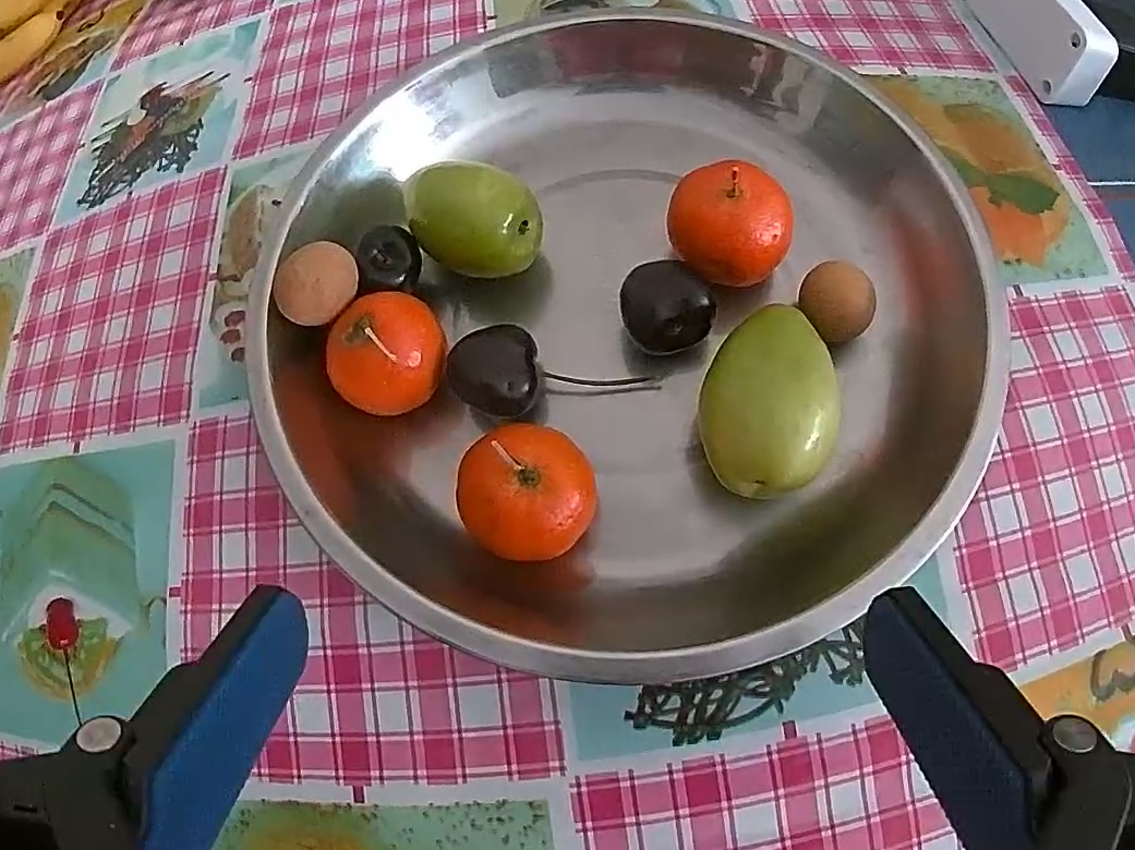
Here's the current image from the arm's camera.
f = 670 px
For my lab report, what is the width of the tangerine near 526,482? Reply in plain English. Around 3.6 centimeters across.
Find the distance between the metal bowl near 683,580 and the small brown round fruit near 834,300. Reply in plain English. That's roughly 9.4 centimeters.
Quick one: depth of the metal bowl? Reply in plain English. Somewhere near 17.7 centimeters.
